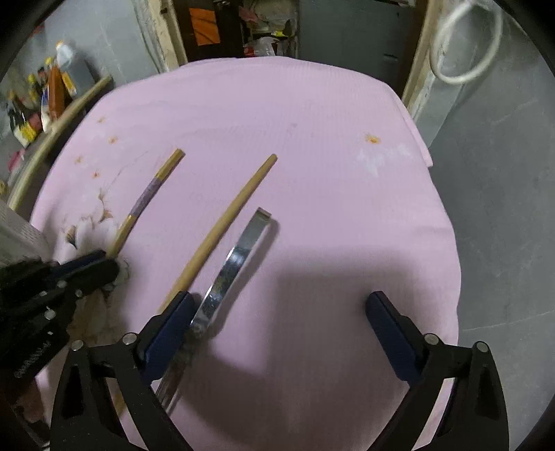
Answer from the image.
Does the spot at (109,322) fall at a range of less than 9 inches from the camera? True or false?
true

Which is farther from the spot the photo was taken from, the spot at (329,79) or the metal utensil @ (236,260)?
Out of the spot at (329,79) and the metal utensil @ (236,260), the one further from the camera is the spot at (329,79).

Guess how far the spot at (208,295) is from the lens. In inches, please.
Looking through the camera, the spot at (208,295) is about 4.1 inches away.

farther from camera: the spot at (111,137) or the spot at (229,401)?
Between the spot at (111,137) and the spot at (229,401), the one lying at greater depth is the spot at (111,137).

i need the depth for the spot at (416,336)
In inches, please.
The estimated depth of the spot at (416,336) from the camera is 2.7 inches.

